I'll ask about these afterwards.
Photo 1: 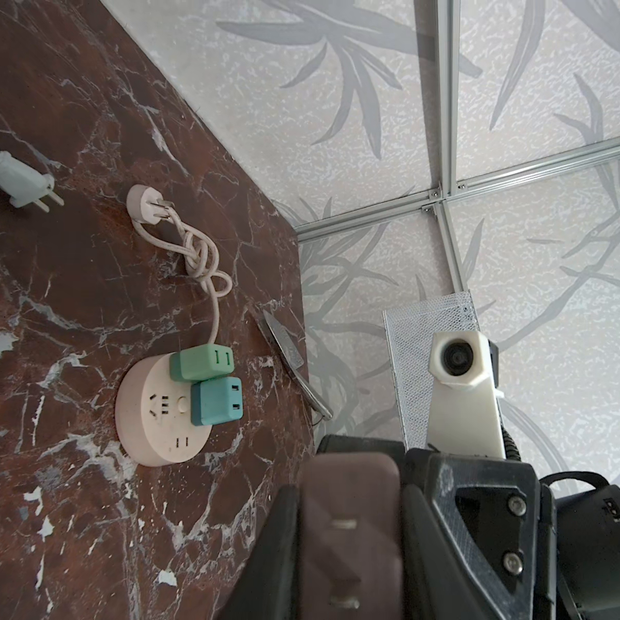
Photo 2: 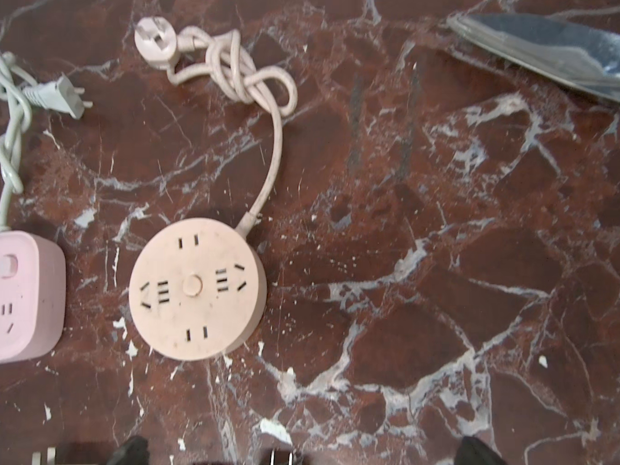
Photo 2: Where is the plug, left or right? left
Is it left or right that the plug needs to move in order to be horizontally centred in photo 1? right
